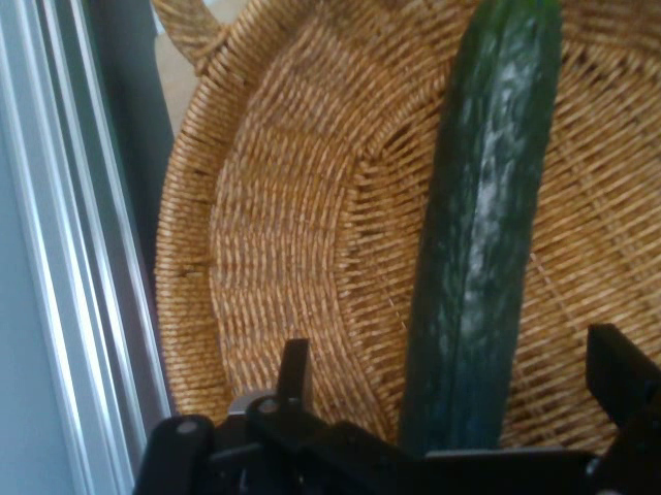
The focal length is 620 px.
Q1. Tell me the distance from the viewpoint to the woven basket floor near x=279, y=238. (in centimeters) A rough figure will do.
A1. 26

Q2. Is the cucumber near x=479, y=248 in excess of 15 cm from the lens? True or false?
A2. true

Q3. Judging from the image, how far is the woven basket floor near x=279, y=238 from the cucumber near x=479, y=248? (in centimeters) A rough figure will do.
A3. 9

